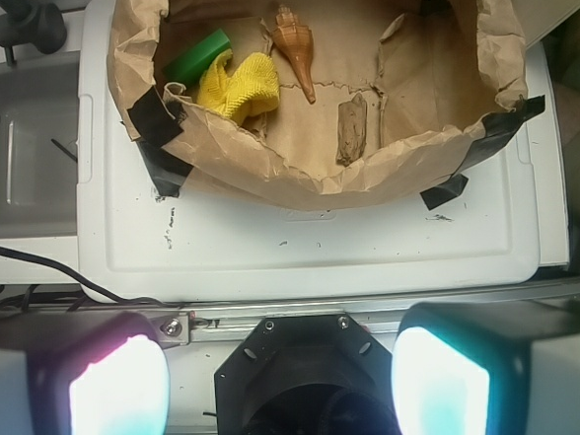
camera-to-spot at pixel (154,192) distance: 278 millimetres
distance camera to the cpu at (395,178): No cpu in this image
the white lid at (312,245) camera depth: 282 millimetres
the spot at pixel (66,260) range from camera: 276 millimetres
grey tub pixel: (16,145)
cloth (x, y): (240,83)
